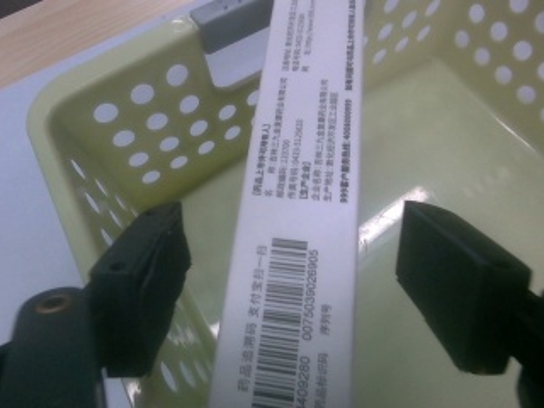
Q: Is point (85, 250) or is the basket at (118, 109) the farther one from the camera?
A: the basket at (118, 109)
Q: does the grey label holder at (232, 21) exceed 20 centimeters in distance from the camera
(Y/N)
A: N
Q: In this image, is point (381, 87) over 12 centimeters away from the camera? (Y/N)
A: Y
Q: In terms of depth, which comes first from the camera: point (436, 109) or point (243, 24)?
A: point (243, 24)
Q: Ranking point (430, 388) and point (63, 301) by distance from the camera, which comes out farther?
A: point (430, 388)
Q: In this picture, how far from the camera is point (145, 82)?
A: roughly 13.7 centimeters
